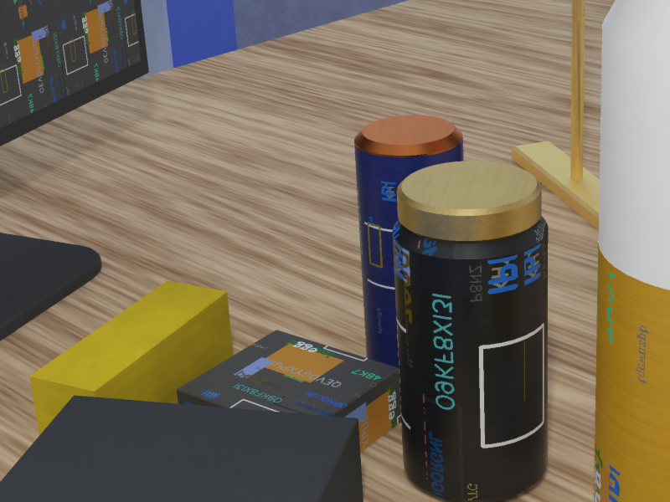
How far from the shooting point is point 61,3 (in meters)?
0.922

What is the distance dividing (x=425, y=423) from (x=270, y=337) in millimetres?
132

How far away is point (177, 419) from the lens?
596 mm

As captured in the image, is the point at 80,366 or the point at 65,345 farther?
the point at 65,345

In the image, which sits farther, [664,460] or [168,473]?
[168,473]

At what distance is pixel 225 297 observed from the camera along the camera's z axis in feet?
2.358

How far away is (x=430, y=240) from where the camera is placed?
0.566 meters

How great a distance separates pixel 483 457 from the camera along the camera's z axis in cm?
59.5

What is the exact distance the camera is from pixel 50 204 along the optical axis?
3.231 feet

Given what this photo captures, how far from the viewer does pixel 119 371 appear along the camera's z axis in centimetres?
64.5

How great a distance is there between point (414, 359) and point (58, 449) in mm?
155

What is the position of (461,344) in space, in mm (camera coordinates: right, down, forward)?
(52, 39, 574)

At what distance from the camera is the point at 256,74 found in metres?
1.257

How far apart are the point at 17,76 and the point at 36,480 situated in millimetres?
400

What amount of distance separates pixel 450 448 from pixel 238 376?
4.88 inches

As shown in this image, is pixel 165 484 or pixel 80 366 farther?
pixel 80 366

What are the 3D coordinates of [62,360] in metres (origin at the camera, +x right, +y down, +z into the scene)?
(-0.130, 0.052, 0.659)

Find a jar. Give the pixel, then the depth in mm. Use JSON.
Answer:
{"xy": [472, 329], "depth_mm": 570}
